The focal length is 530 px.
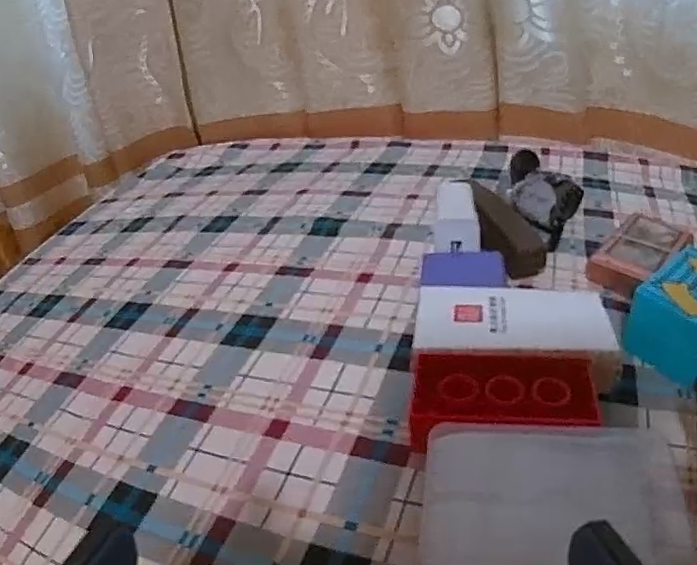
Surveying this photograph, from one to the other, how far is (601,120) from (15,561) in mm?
514

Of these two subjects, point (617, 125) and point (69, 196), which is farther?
point (69, 196)

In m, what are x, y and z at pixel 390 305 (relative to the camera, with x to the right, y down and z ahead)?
(0.020, 0.011, 0.252)

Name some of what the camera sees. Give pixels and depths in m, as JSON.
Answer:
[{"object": "translucent case", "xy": [545, 511], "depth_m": 0.122}, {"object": "copper-coloured box", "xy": [639, 252], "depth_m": 0.240}]

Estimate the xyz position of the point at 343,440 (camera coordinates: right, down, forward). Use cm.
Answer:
(-0.2, 5.7, 18.4)

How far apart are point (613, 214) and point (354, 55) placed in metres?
0.270

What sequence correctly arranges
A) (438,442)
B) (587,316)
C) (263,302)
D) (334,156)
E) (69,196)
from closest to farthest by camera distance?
(438,442)
(587,316)
(263,302)
(334,156)
(69,196)

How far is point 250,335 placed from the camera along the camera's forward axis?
24.5 centimetres

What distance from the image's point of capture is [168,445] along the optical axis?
0.626ft

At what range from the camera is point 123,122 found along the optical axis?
53.7cm

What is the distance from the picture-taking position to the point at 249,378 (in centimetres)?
21.9

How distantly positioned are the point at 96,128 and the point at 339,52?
11.42 inches

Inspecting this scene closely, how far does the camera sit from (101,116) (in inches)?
20.72

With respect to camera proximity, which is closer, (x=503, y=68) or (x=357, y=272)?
(x=357, y=272)

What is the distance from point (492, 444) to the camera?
0.143 m

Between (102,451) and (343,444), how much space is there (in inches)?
4.03

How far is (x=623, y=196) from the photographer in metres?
0.335

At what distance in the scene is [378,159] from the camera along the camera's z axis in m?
0.432
